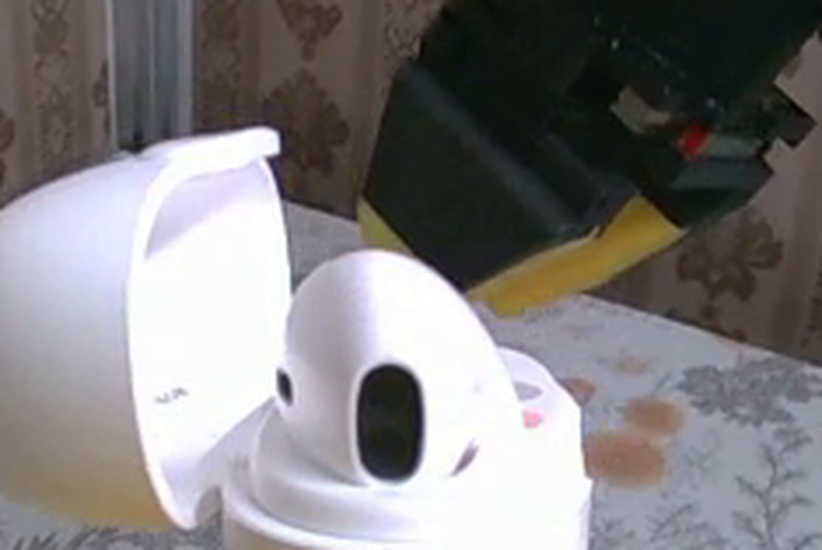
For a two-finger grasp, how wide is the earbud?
12 mm.
